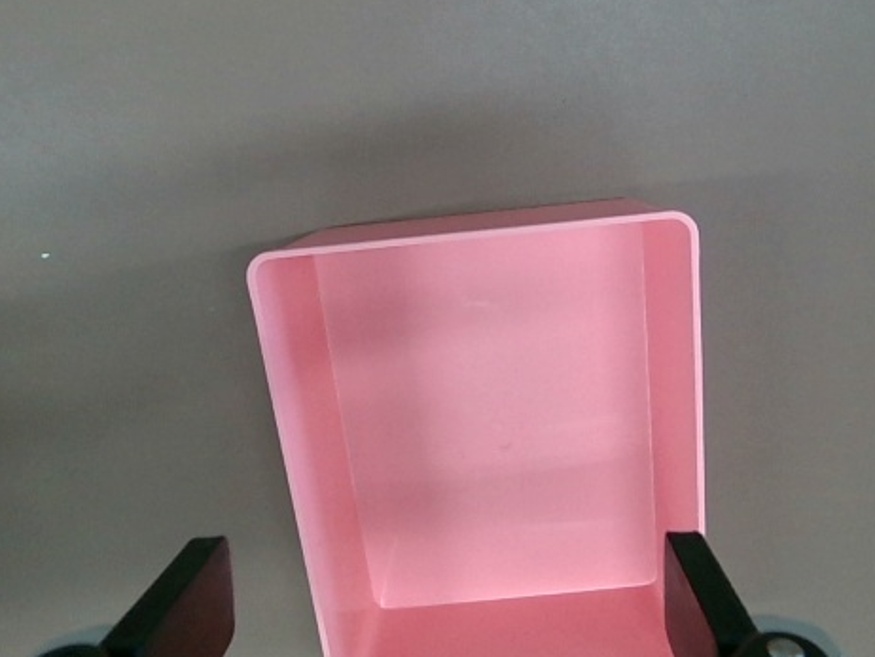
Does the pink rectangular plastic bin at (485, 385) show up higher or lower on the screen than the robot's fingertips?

higher

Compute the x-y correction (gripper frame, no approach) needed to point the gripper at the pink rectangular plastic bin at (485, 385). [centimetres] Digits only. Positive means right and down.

(0.6, 5.5)

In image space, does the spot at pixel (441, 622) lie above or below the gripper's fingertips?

below

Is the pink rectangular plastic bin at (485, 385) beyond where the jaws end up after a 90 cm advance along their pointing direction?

no

